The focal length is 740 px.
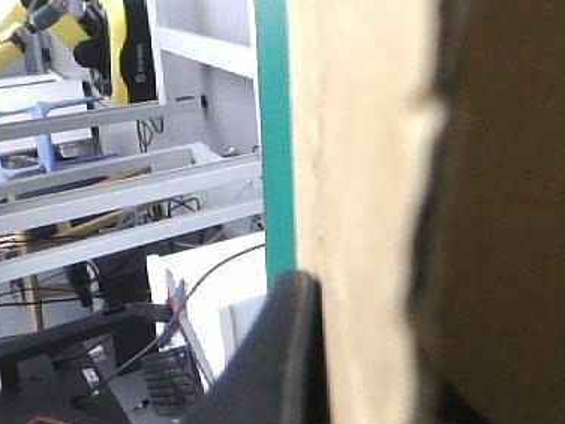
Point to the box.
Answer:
[357, 33]

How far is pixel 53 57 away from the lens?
12.940ft

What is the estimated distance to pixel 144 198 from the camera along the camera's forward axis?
7.303 ft

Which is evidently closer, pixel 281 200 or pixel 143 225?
pixel 281 200

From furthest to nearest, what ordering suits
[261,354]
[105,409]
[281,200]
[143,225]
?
[143,225], [105,409], [281,200], [261,354]

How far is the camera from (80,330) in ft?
5.650

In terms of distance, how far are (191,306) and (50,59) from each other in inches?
105.14

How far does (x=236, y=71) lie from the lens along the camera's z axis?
8.717 feet

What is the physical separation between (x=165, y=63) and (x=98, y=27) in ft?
1.476

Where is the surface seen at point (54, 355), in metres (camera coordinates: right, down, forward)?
(-0.496, 0.311, 1.710)

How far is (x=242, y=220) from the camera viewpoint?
250.9cm

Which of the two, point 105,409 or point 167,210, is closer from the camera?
point 105,409

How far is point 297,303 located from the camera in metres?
0.105

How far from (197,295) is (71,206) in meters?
0.617

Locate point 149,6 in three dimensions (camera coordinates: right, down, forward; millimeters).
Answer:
(-592, -910, 3248)

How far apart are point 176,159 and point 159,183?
859 millimetres

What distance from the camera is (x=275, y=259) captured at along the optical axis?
24.32 inches

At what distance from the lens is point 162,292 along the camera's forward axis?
186.4 centimetres
